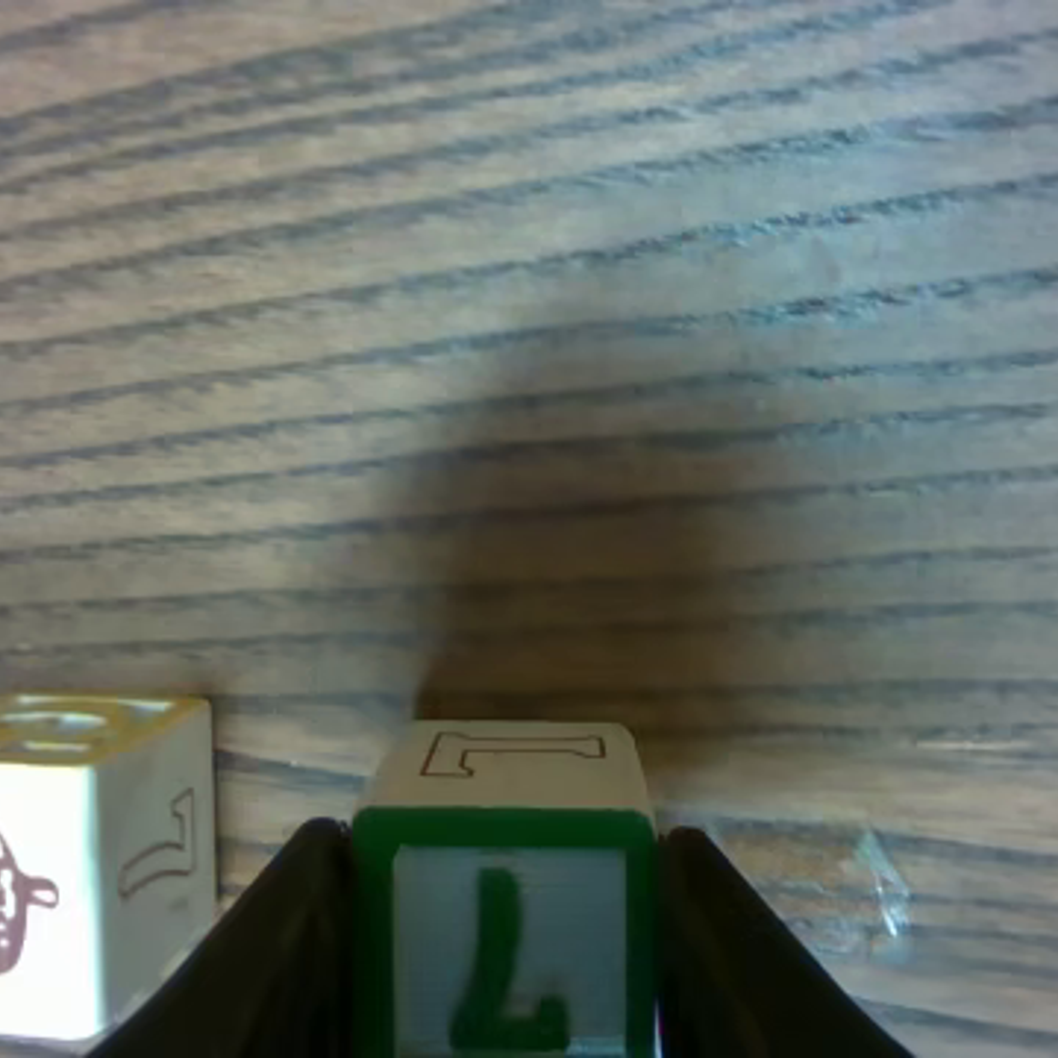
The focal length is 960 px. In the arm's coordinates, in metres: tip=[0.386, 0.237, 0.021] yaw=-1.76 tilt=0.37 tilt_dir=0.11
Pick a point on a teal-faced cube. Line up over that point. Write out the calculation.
Teal-faced cube: pixel (504, 841)
Going straight down, the gripper lands at: (530, 875)
Offset right in the picture: about -0.001 m
Offset up in the picture: about 0.008 m
Picture right, in the arm's axes = (cos(yaw), sin(yaw)) = (cos(-1.76), sin(-1.76)) = (-0.188, -0.982)
Picture up, in the arm's axes = (-sin(yaw), cos(yaw)) = (0.982, -0.188)
Move = offset right * picture right + offset up * picture up = -0.001 * (-0.188, -0.982) + 0.008 * (0.982, -0.188) = (0.008, -0.001) m
Target = tip + move = (0.386, 0.237) + (0.008, -0.001) = (0.394, 0.236) m
Length of the move = sqrt(0.008^2 + (-0.001)^2) = 0.008 m
Lined up before the move (within 0.02 m)? 0.008 < 0.02, so yes
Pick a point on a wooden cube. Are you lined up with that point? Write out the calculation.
Wooden cube: pixel (27, 812)
Going straight down, the gripper lands at: (530, 875)
Offset right in the picture: about -0.054 m
Offset up in the picture: about 0.003 m
Picture right, in the arm's axes = (cos(yaw), sin(yaw)) = (cos(-1.76), sin(-1.76)) = (-0.188, -0.982)
Picture up, in the arm's axes = (-sin(yaw), cos(yaw)) = (0.982, -0.188)
Move = offset right * picture right + offset up * picture up = -0.054 * (-0.188, -0.982) + 0.003 * (0.982, -0.188) = (0.013, 0.052) m
Target = tip + move = (0.386, 0.237) + (0.013, 0.052) = (0.399, 0.289) m
Length of the move = sqrt(0.013^2 + 0.052^2) = 0.054 m
Lined up (within 0.02 m)? 0.054 >= 0.02, so no
